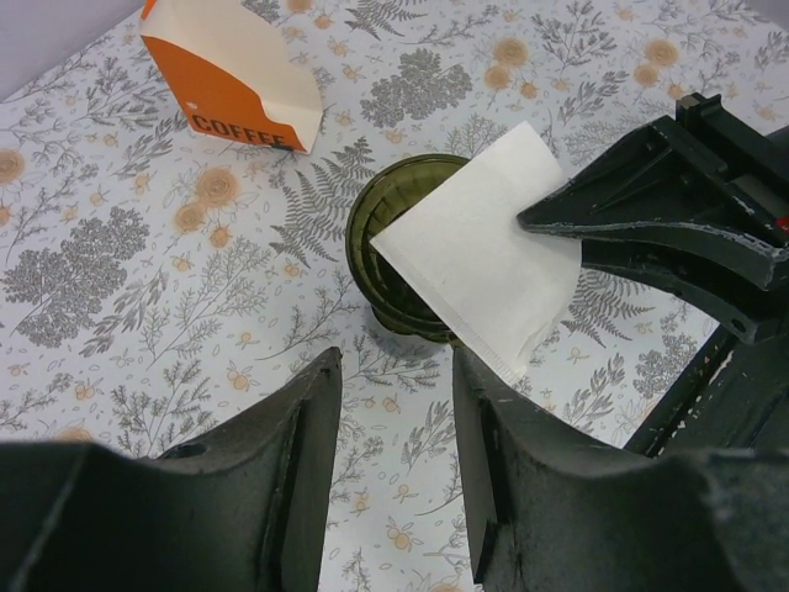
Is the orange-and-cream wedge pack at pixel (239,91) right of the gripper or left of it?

Left

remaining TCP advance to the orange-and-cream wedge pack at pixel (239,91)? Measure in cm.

Around 33.4 cm

